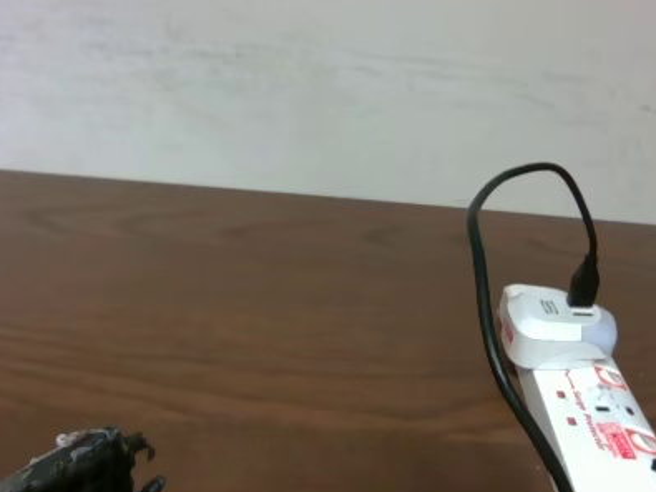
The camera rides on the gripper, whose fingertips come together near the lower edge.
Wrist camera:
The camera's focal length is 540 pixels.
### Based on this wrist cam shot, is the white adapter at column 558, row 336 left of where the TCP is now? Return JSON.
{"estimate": false}

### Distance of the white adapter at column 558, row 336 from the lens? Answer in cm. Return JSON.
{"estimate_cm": 34.0}

